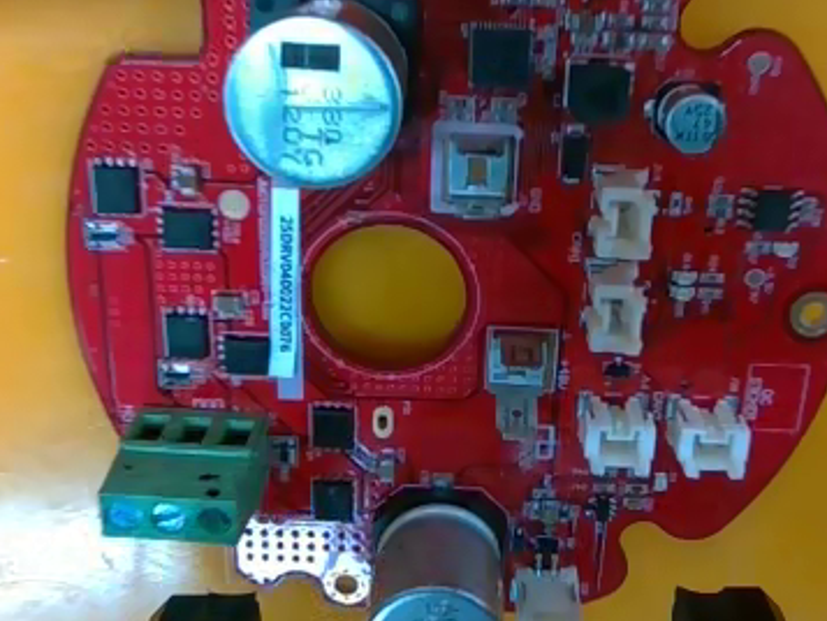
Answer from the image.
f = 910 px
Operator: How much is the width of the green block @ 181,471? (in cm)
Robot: 1.8
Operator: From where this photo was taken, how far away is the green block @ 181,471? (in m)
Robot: 0.103
